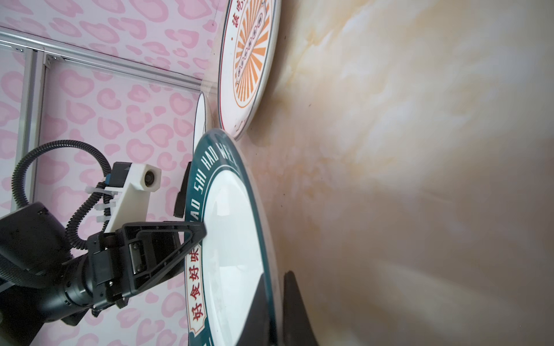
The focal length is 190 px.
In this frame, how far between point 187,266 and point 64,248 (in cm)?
13.3

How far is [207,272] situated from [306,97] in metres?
0.190

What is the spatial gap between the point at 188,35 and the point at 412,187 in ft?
1.908

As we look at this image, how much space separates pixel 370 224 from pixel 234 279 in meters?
0.125

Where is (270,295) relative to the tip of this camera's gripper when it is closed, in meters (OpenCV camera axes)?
(-0.001, -0.012, -0.028)

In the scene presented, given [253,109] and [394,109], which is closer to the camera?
[394,109]

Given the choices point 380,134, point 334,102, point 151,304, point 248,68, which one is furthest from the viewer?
point 151,304

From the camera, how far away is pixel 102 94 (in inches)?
22.33

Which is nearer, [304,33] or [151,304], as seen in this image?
[304,33]

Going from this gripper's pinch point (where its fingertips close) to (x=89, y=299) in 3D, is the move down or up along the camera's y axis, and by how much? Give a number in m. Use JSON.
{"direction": "down", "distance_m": 0.074}

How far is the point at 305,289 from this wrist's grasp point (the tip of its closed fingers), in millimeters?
37

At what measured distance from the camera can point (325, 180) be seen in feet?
0.355

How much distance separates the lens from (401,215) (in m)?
0.072

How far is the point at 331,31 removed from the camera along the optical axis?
10.8 cm

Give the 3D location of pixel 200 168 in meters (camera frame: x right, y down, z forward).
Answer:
(-0.074, -0.006, 0.191)

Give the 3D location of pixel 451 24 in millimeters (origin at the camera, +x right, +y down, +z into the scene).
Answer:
(55, -44, 61)

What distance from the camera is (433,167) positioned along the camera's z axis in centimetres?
6.4

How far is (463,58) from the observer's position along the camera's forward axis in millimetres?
58

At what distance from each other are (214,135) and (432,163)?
0.129 metres

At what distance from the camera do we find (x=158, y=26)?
0.453 metres

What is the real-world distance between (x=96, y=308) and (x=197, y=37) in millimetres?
532

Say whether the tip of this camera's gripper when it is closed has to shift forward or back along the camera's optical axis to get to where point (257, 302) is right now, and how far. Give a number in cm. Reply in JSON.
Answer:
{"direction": "back", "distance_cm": 2.1}

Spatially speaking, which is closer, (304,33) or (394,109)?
(394,109)

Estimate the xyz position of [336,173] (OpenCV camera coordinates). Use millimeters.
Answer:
(32, 0, 101)

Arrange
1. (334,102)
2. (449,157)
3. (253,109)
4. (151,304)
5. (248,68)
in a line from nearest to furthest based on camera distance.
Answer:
1. (449,157)
2. (334,102)
3. (253,109)
4. (248,68)
5. (151,304)

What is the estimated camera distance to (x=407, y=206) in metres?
0.070

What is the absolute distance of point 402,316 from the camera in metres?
0.071
